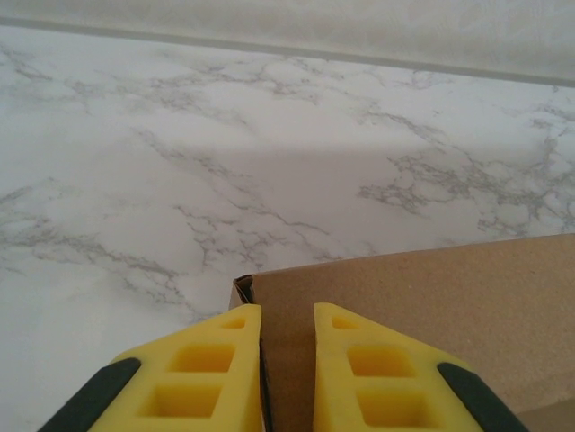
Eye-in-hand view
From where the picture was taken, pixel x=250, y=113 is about 32.8 cm away.
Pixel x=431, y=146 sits 35.5 cm from the camera.
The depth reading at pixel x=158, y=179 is 27.9 cm.
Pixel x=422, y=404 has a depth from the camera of 5.7 cm.
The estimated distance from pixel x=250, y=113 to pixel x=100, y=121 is 12.8 cm.
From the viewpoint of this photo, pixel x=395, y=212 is 30.9 cm away.
